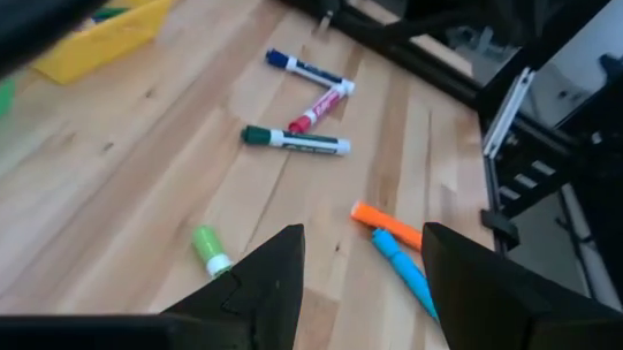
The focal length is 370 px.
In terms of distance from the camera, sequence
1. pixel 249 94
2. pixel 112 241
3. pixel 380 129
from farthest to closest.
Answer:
pixel 380 129
pixel 249 94
pixel 112 241

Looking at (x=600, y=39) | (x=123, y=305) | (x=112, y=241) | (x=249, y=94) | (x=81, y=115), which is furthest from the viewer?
(x=600, y=39)

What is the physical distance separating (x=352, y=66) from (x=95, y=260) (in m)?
0.429

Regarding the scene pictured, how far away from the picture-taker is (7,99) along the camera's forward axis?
29.4 cm

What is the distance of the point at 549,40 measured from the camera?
53.3 centimetres

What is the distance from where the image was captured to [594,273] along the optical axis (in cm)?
191.2

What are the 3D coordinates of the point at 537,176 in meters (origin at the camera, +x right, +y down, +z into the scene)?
(0.430, 0.003, 0.684)

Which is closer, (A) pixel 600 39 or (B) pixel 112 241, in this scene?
(B) pixel 112 241

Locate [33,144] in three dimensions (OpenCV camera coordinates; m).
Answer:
(-0.209, -0.023, 0.292)

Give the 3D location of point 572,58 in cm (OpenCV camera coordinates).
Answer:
(238.9, -107.0, 325.5)

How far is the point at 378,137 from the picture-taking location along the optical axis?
18.79 inches

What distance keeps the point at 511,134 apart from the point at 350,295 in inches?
19.43

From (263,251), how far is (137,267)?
21.9 centimetres

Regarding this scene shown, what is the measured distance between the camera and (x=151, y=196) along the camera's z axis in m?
0.304

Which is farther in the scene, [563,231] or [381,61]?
[563,231]

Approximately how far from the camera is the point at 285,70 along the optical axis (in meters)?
0.481

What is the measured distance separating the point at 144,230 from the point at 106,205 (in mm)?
34

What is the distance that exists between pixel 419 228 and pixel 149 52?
347 mm

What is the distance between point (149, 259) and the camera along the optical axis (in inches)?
10.80

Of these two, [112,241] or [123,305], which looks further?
[112,241]

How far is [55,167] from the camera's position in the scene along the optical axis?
0.944 ft

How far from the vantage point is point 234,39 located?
1.567 ft

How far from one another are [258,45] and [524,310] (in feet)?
1.586
